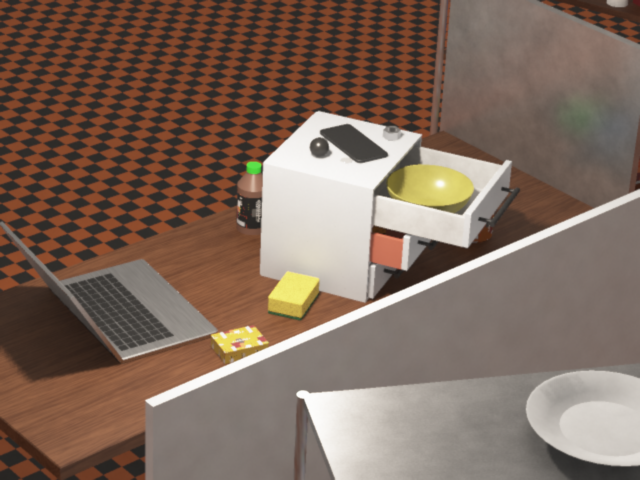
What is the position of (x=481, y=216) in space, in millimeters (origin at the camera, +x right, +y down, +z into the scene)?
(312, -45, 3535)

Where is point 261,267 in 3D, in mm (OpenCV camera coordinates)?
(-118, 56, 3700)

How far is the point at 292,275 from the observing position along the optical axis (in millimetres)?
3639

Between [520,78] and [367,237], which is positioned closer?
[367,237]

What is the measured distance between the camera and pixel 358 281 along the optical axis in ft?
11.876

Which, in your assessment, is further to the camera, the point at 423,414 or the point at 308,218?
the point at 308,218

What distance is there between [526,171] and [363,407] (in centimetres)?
165.7

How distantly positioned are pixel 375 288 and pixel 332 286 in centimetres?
8.6

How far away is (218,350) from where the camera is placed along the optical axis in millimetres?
3439

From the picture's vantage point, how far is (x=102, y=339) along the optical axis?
11.003 ft

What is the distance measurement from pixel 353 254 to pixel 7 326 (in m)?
0.683

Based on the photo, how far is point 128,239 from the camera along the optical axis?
198.11 inches

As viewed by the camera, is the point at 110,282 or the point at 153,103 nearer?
the point at 110,282

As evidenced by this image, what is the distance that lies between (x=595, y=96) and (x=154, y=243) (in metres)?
0.992

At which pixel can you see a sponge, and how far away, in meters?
[293, 296], 3.569 meters

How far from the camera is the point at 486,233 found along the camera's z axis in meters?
3.856

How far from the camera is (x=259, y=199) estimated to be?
381.3 centimetres

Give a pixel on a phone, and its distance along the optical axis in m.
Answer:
(353, 143), 3.660 m

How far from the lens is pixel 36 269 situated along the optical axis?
353.3cm
